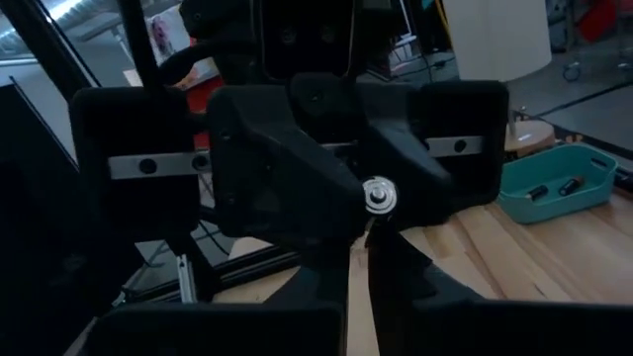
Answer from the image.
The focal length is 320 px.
* **range to the spot at column 110, row 61:** 4.29 m
* **range to the spot at column 16, row 102:** 2.18 m
* **range to the spot at column 565, row 33:** 3.30 m
* **range to the spot at column 394, row 104:** 0.13 m
* **range to the spot at column 287, row 117:** 0.12 m
